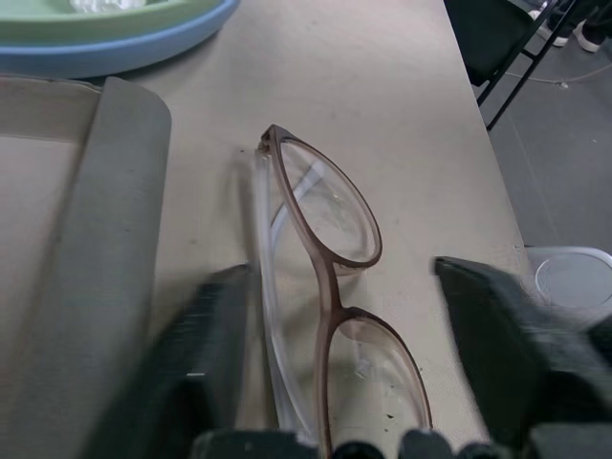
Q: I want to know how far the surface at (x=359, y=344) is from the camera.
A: Close to 11.2 cm.
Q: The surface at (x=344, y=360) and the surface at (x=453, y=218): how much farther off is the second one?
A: 4.1 cm behind.
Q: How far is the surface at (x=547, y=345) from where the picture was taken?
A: The depth is 6.4 cm.
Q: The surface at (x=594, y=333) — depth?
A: Roughly 6.5 cm.
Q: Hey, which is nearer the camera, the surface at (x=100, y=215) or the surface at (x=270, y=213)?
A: The surface at (x=100, y=215) is closest.
